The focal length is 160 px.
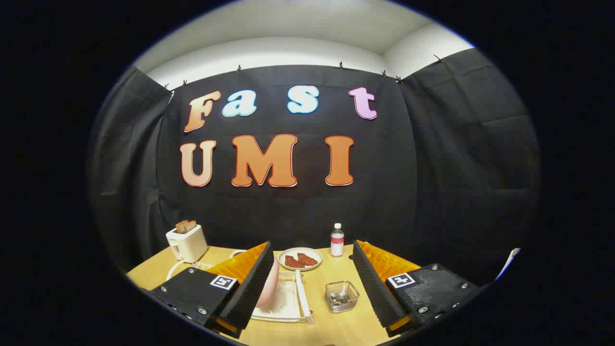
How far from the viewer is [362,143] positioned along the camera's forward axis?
831 mm

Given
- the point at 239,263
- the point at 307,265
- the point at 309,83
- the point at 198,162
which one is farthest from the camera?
the point at 309,83

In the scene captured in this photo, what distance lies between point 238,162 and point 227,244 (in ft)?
1.80

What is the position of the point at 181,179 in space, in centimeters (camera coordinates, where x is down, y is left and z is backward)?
(0.3, 78.8, -71.3)

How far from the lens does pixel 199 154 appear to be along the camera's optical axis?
721mm

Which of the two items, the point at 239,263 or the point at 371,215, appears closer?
the point at 239,263

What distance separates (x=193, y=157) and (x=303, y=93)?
30.30 inches

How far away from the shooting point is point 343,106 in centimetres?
81.7

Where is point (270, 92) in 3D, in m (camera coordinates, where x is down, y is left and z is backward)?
(-0.580, 0.239, -0.765)

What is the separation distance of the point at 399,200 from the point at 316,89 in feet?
3.00

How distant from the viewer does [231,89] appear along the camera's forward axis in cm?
73.3

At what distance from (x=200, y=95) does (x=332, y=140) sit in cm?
95.7

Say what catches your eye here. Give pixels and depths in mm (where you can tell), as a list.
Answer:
- pink plate (269, 287)
- small wire basket (341, 296)
- small bottle (337, 240): 628 mm
- white dish rack (293, 302)
- table (336, 327)

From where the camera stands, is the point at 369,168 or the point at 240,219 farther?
the point at 369,168

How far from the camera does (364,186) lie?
0.84 meters

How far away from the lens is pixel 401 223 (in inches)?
32.56

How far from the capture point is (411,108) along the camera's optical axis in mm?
806

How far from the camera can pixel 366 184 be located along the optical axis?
0.84m
